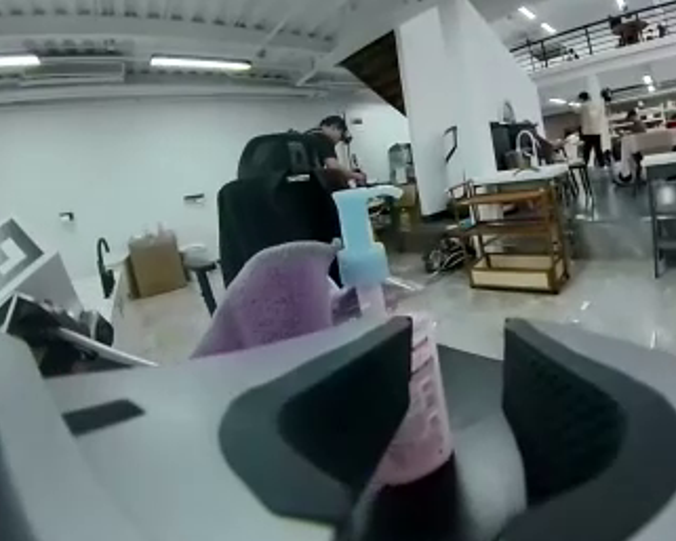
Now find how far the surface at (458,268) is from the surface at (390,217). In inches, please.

~51.0 in

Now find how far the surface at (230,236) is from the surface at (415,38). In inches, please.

~131.8 in

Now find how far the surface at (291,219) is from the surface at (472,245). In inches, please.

~80.5 in

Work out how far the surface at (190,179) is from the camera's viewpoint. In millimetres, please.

~4683 mm

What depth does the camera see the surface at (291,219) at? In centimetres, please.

~121.2 cm

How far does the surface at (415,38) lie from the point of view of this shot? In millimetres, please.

~2972 mm

